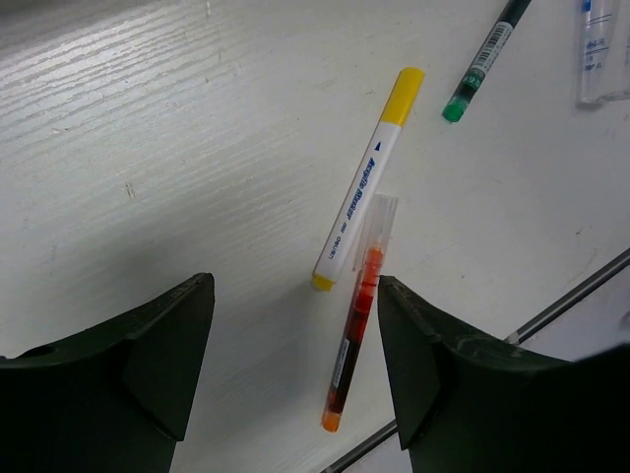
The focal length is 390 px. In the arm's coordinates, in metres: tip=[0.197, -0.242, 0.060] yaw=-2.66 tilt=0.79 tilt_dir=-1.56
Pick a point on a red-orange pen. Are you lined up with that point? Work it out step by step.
Red-orange pen: at (377, 231)
Where the gripper would land if lowered straight down: (258, 256)
Offset right in the picture: about 0.068 m
Offset up in the picture: about 0.009 m
Picture right, in the arm's axes = (cos(yaw), sin(yaw)) = (cos(-2.66), sin(-2.66)) = (-0.886, -0.463)
Picture up, in the arm's axes = (-sin(yaw), cos(yaw)) = (0.463, -0.886)
Move = offset right * picture right + offset up * picture up = 0.068 * (-0.886, -0.463) + 0.009 * (0.463, -0.886) = (-0.056, -0.039) m
New position = tip + move = (0.197, -0.242) + (-0.056, -0.039) = (0.141, -0.281) m
Length of the move = sqrt((-0.056)^2 + (-0.039)^2) = 0.068 m
Lined up (within 0.02 m)? 0.068 >= 0.02, so no
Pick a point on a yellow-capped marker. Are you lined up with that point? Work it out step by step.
Yellow-capped marker: at (346, 227)
Where the gripper would land if lowered straight down: (258, 256)
Offset right in the picture: about 0.048 m
Offset up in the picture: about 0.012 m
Picture right, in the arm's axes = (cos(yaw), sin(yaw)) = (cos(-2.66), sin(-2.66)) = (-0.886, -0.463)
Picture up, in the arm's axes = (-sin(yaw), cos(yaw)) = (0.463, -0.886)
Move = offset right * picture right + offset up * picture up = 0.048 * (-0.886, -0.463) + 0.012 * (0.463, -0.886) = (-0.037, -0.033) m
New position = tip + move = (0.197, -0.242) + (-0.037, -0.033) = (0.160, -0.275) m
Length of the move = sqrt((-0.037)^2 + (-0.033)^2) = 0.050 m
Lined up (within 0.02 m)? 0.050 >= 0.02, so no
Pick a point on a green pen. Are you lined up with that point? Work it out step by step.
Green pen: at (499, 34)
Where the gripper would land if lowered straight down: (258, 256)
Offset right in the picture: about 0.136 m
Offset up in the picture: about 0.114 m
Picture right, in the arm's axes = (cos(yaw), sin(yaw)) = (cos(-2.66), sin(-2.66)) = (-0.886, -0.463)
Picture up, in the arm's axes = (-sin(yaw), cos(yaw)) = (0.463, -0.886)
Move = offset right * picture right + offset up * picture up = 0.136 * (-0.886, -0.463) + 0.114 * (0.463, -0.886) = (-0.068, -0.164) m
New position = tip + move = (0.197, -0.242) + (-0.068, -0.164) = (0.129, -0.406) m
Length of the move = sqrt((-0.068)^2 + (-0.164)^2) = 0.178 m
Lined up (within 0.02 m)? 0.178 >= 0.02, so no
